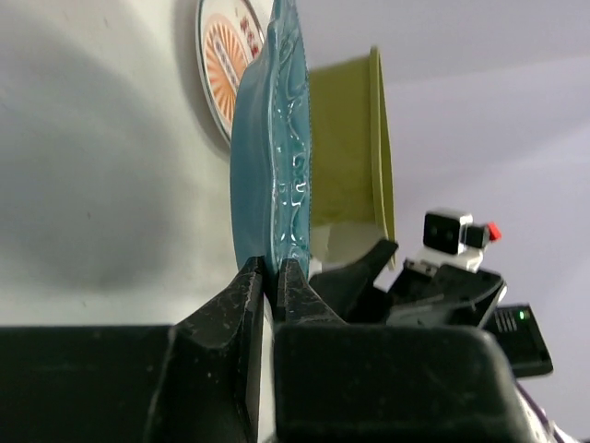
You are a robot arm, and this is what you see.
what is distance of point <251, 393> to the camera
8.9 cm.
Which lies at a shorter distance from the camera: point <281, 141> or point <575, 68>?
Point <281, 141>.
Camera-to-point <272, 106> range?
12.9 cm.
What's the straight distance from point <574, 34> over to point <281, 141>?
94.5 cm.
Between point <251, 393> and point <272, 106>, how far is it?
9.3 cm.
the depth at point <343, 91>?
47.1 cm.
